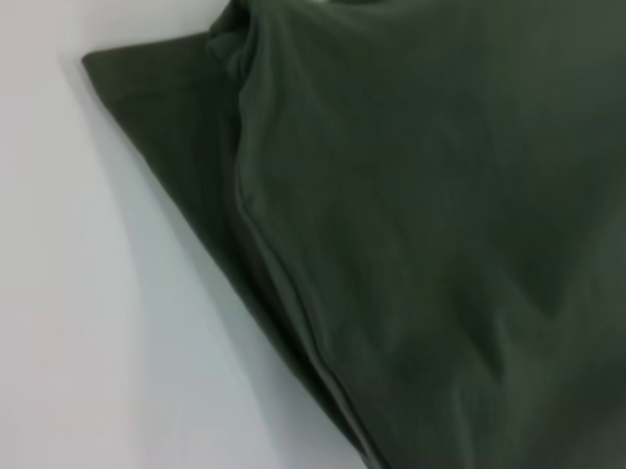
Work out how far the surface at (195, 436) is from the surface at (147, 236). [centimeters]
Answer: 7.3
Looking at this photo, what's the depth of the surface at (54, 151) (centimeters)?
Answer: 21.5
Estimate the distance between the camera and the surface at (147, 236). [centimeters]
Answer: 21.9
